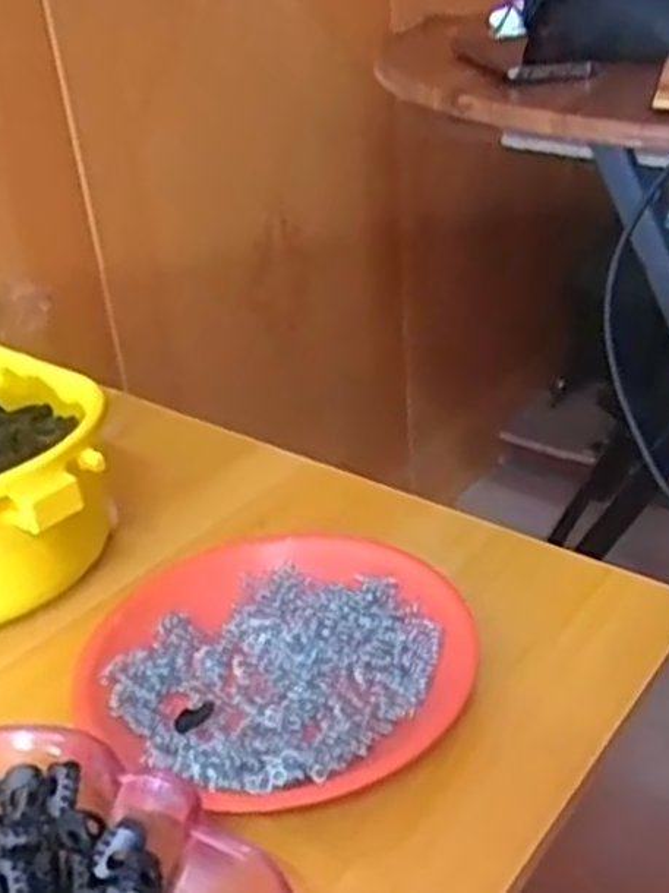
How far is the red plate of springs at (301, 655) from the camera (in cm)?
51.3
